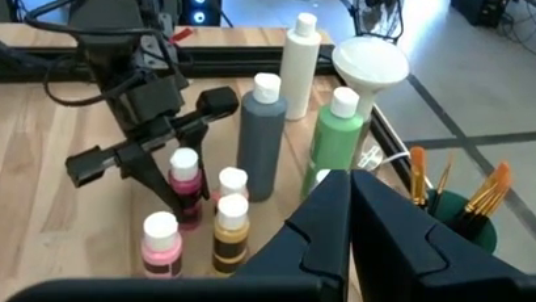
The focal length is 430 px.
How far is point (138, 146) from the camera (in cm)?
42.8
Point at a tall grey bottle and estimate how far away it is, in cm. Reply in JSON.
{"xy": [261, 135], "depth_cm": 45.7}
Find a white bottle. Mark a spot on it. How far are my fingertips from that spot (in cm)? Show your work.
Where the fingertips would meet: pixel (358, 191), depth ≈ 10.9 cm
White bottle: pixel (300, 63), depth ≈ 59.9 cm
Forward = object depth − fingertip depth = 59.9 − 10.9 = 49.0 cm
Right of the fingertips ≈ -3.3 cm
Down from the fingertips ≈ -9.5 cm
Distance = √(forward² + right² + down²) = √(49.0² + (-3.3)² + (-9.5)²) = 50.0 cm
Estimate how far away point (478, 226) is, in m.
0.397
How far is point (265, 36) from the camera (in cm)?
86.6
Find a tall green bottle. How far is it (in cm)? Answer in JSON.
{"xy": [336, 142], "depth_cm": 45.4}
